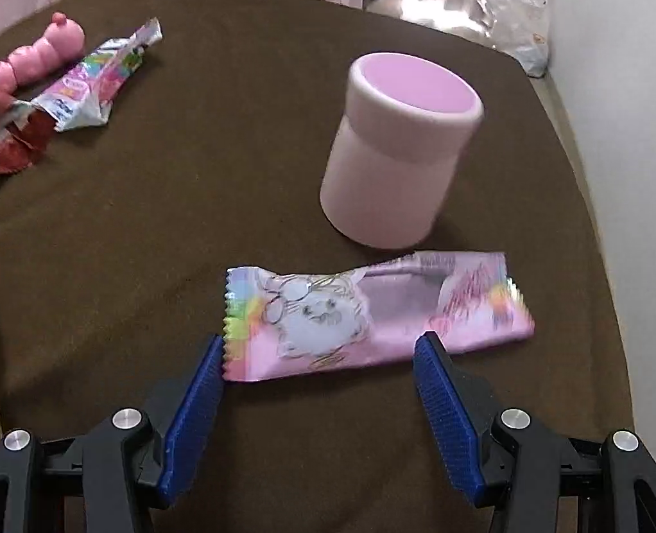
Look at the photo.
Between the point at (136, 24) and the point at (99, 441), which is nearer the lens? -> point at (99, 441)
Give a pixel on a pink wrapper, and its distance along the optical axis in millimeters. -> (371, 319), 125 mm
